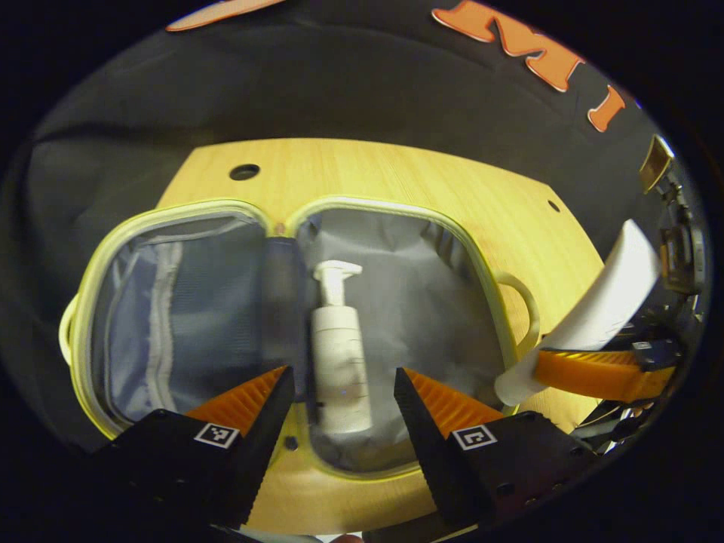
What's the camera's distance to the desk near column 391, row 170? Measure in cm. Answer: 43.9cm
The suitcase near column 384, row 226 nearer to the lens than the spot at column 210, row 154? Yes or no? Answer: yes
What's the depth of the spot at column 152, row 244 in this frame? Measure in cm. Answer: 19.4cm
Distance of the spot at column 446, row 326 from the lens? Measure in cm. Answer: 24.1cm
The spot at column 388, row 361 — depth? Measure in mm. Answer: 213mm
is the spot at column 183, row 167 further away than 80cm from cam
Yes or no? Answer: no
